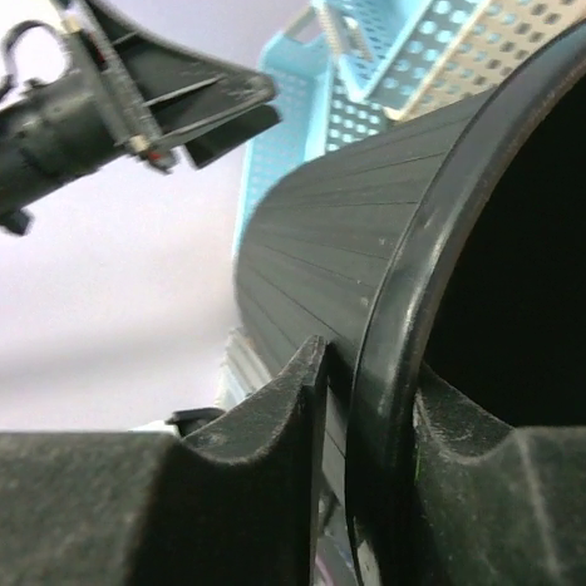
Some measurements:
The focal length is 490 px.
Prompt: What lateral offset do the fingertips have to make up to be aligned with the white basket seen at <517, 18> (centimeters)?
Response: Just about 10.3 cm right.

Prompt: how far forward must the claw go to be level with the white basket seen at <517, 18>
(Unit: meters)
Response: The white basket seen at <517, 18>: 0.258 m.

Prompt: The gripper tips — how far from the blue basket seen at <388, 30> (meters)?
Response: My estimate: 0.401 m.

